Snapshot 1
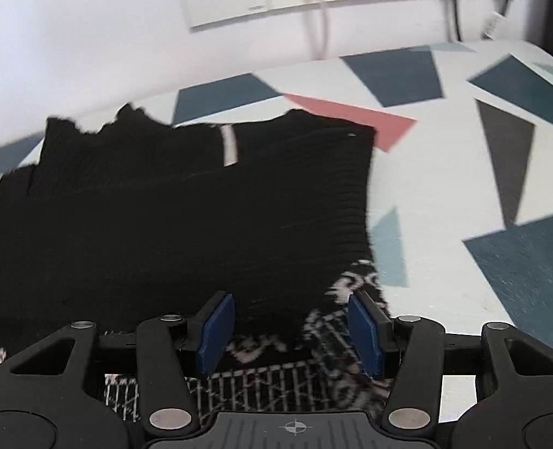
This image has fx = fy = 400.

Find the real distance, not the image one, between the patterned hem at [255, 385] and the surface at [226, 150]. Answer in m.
0.190 m
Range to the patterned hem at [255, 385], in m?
0.188 m
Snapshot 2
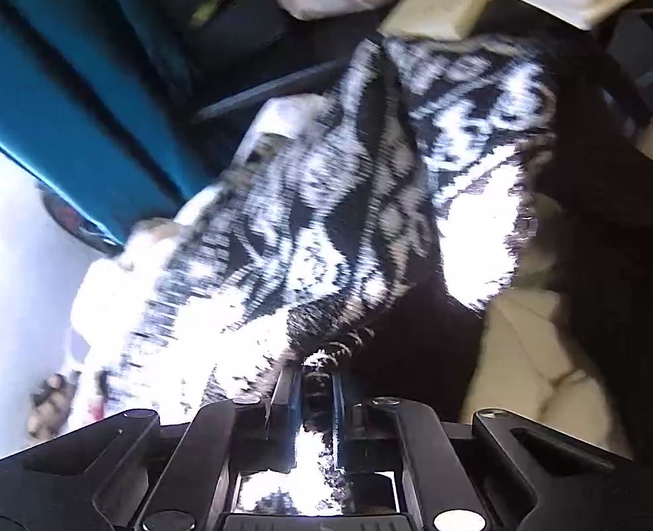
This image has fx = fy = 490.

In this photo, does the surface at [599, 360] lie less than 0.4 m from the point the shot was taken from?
yes
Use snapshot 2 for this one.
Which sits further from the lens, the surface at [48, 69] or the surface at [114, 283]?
the surface at [114, 283]
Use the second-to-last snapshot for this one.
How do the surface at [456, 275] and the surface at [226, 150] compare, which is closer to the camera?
the surface at [456, 275]
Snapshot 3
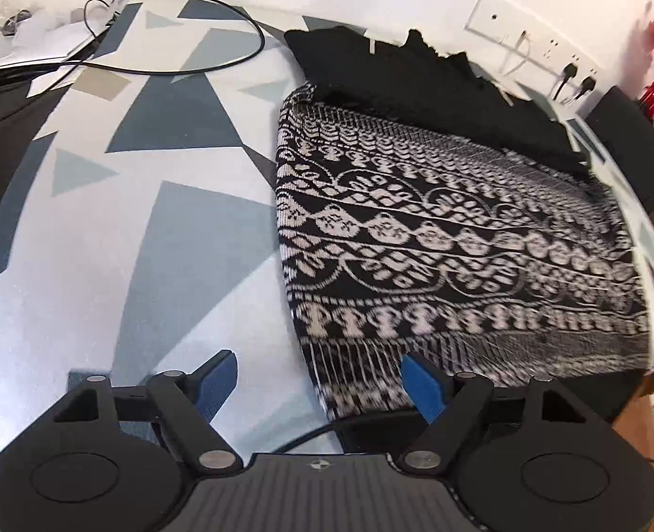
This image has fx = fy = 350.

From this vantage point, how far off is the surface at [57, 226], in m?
0.179 m
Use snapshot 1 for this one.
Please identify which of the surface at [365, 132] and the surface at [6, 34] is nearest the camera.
the surface at [365, 132]
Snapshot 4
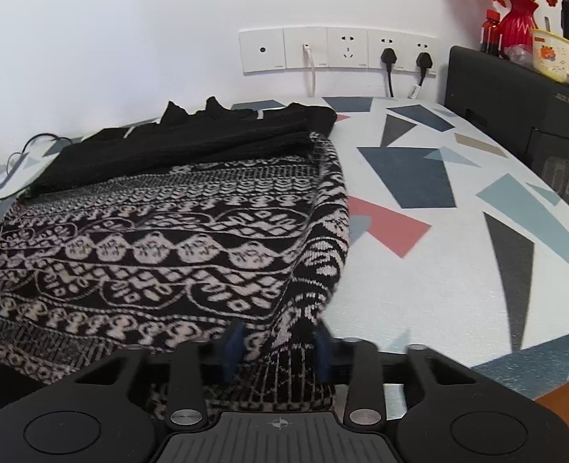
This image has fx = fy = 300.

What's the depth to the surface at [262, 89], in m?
0.600 m
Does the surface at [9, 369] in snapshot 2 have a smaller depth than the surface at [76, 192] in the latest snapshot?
no
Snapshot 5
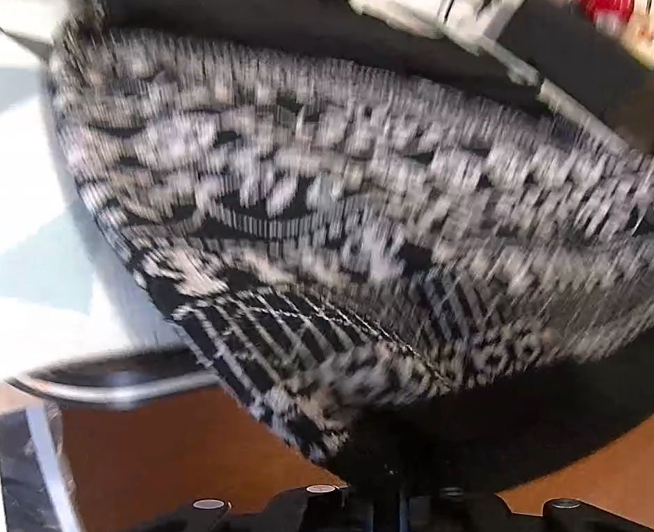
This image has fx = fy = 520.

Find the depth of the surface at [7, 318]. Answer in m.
0.113 m
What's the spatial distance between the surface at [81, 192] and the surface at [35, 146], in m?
0.041 m
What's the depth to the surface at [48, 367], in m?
0.109 m
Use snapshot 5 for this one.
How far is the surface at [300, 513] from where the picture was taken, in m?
0.087 m
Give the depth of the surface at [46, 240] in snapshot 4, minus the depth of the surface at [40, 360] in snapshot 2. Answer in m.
-1.584 m
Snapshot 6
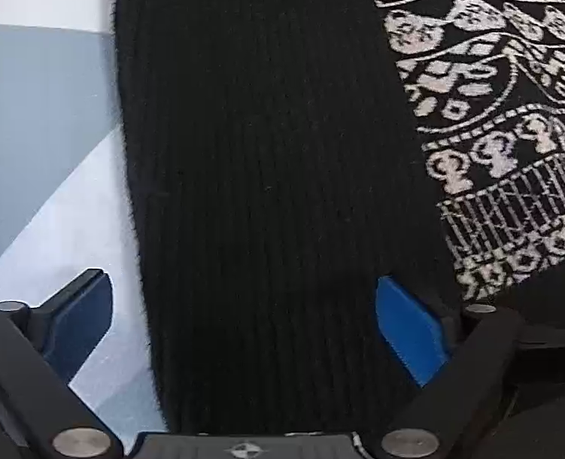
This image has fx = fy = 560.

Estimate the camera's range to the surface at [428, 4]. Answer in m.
0.252 m
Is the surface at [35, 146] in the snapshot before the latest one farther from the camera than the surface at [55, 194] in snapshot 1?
no
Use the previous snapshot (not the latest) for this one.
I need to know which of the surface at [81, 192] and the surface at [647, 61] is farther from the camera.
the surface at [647, 61]
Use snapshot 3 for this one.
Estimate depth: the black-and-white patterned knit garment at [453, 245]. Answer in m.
0.255 m
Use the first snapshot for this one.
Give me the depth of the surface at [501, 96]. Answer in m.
0.338 m
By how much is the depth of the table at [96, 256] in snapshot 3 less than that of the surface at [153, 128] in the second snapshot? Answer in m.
0.402 m
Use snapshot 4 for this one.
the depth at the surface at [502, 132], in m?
0.415 m
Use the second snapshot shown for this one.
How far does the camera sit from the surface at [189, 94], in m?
0.611 m
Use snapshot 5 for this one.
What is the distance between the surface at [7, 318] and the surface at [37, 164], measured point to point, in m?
0.072 m
